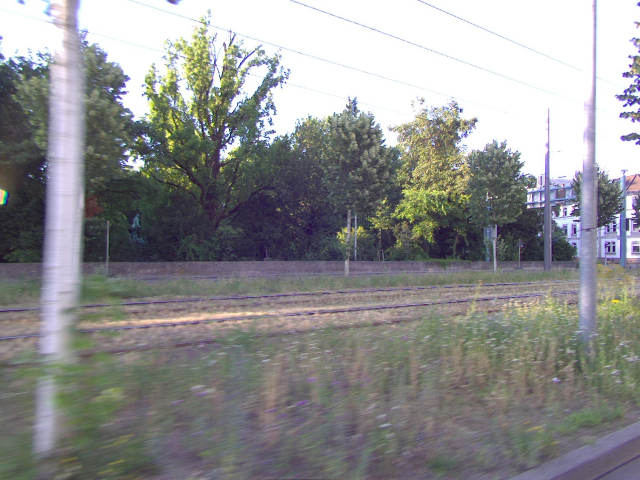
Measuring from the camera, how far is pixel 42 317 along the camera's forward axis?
6.67 metres

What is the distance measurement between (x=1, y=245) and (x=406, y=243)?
1167 inches

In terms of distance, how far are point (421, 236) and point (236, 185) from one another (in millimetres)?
19141

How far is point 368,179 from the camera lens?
16.4m

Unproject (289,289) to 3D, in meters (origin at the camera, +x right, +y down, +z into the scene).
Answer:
(-0.93, 1.44, 11.89)

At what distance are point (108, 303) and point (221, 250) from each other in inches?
690

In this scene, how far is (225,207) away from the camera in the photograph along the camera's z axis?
3038 centimetres

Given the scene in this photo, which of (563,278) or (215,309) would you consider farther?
(563,278)

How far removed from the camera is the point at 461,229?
130ft

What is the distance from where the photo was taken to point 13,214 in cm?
1948

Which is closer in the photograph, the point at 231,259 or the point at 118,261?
the point at 118,261

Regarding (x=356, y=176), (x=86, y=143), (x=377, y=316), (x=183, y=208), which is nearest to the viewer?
(x=377, y=316)

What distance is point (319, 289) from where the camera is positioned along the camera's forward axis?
12114 mm

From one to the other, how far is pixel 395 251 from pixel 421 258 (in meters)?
2.63

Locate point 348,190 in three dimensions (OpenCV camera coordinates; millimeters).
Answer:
(1159, -1976, 16498)

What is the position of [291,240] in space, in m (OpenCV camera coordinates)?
(-2.08, 0.01, 28.85)

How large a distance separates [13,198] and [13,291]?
14.2 m

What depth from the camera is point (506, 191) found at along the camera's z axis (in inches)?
839

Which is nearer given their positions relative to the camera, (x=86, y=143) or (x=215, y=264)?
(x=86, y=143)

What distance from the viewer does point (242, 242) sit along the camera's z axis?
26.7m

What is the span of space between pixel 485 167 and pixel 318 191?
1168cm

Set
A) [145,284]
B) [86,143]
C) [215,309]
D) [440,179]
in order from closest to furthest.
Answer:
1. [215,309]
2. [86,143]
3. [145,284]
4. [440,179]

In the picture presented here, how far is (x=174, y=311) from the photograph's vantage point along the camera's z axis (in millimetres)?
7588
